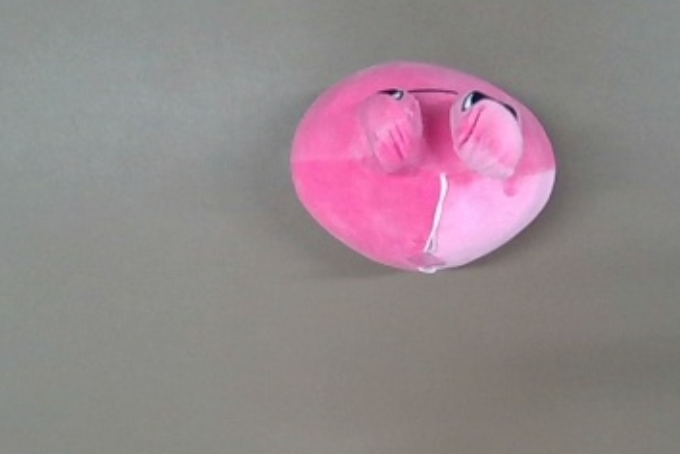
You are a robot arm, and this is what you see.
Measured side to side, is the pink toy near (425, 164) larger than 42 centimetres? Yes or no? no
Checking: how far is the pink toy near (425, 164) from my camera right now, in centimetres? 49.5 centimetres
